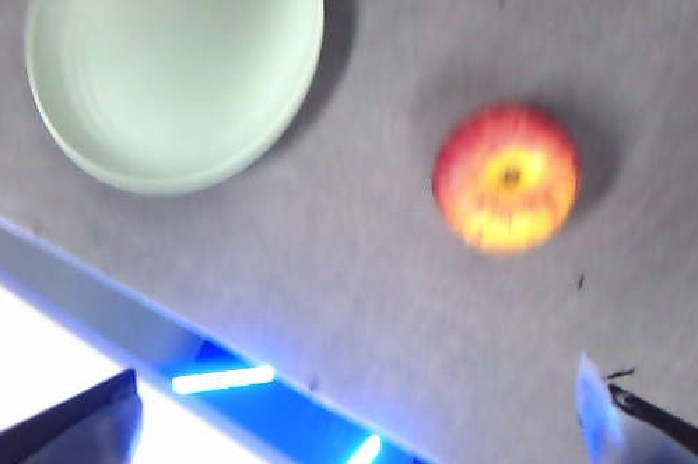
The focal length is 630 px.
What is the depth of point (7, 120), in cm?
43.2
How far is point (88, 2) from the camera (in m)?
0.409
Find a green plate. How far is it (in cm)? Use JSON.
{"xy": [174, 44], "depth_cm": 40.1}
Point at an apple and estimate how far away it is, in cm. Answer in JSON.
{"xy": [505, 176], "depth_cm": 29.0}
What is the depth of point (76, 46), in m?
0.410
